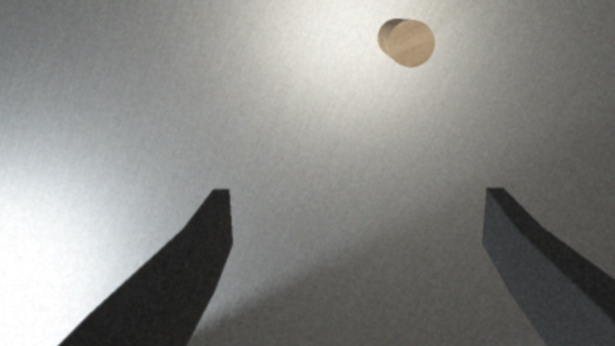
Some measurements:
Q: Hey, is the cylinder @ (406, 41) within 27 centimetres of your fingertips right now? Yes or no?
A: yes
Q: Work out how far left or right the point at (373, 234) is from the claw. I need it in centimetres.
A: right 2.0 centimetres
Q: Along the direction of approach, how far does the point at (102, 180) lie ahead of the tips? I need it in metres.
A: around 0.199 metres
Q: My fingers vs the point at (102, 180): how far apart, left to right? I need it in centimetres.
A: left 15.7 centimetres
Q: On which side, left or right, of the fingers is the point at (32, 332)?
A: left
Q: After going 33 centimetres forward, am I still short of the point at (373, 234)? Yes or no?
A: no
